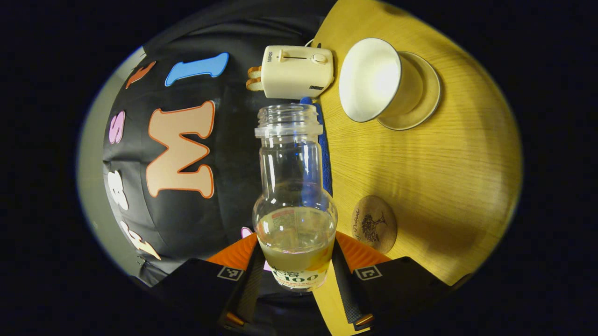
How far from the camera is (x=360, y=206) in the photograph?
207mm

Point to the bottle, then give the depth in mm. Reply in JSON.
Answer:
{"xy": [294, 200], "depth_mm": 84}

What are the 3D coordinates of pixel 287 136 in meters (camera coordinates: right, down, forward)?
(-0.006, -0.021, 0.078)

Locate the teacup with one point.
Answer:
(371, 79)

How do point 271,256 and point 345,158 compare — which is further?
point 345,158

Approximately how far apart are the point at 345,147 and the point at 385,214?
0.505 ft

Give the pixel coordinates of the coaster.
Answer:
(373,224)

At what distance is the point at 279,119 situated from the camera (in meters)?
0.076

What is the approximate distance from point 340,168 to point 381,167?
4.54 inches

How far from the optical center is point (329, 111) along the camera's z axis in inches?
11.99

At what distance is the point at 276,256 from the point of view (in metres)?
0.086

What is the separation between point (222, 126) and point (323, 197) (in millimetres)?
445

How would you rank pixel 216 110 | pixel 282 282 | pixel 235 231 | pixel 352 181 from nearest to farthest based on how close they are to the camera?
pixel 282 282, pixel 352 181, pixel 216 110, pixel 235 231

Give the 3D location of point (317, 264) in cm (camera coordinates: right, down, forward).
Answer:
(1.4, 7.8, 8.9)

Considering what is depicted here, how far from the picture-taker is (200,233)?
453 mm

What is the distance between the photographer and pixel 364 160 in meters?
0.205

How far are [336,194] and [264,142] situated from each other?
0.247 meters

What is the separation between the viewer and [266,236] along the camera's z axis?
0.282 feet

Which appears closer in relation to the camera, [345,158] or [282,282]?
[282,282]

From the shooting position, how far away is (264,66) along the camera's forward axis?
8.22 inches
